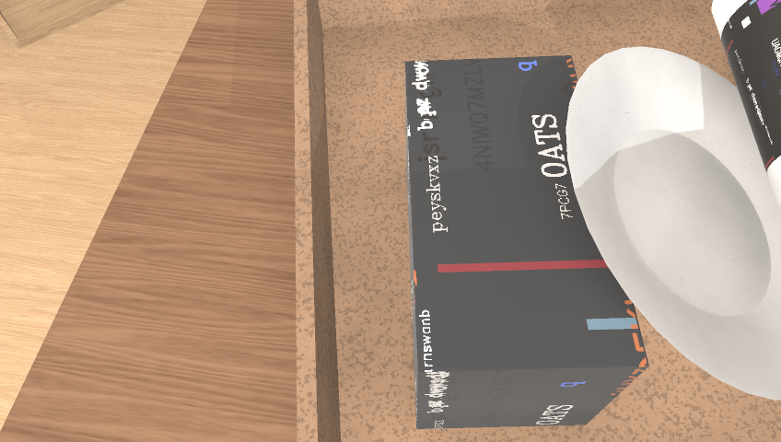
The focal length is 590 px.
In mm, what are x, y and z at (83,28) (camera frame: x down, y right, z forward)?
(-499, -795, 1536)

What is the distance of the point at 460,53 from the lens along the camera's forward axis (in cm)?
35.4

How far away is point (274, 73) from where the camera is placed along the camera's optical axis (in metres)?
0.36

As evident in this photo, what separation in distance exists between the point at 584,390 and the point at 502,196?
71 mm

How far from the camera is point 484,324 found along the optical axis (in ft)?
0.60

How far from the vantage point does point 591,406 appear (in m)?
0.21

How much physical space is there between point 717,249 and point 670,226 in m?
0.02

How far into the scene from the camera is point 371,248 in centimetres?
28.7

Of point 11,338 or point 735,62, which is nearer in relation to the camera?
point 735,62

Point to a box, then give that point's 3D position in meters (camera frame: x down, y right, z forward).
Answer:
(506,253), at (0.011, 0.038, 0.196)

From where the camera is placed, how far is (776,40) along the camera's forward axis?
21.9 centimetres

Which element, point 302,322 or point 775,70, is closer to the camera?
point 302,322

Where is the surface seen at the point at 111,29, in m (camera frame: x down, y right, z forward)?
(-0.495, -0.718, 1.531)

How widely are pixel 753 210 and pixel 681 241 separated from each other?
53mm

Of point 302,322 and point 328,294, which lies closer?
point 302,322

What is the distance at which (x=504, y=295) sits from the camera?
18.8 centimetres

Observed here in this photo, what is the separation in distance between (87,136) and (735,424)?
55.30 inches

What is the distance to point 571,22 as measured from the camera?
0.36 metres
